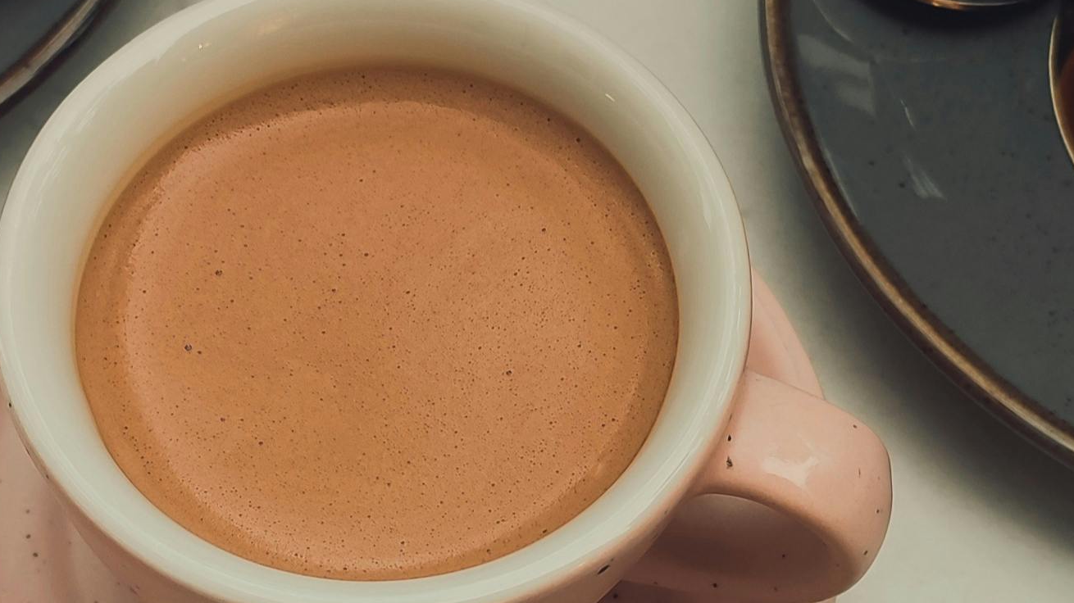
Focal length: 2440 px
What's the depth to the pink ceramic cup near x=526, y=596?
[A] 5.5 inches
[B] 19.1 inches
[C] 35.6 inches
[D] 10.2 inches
[D]

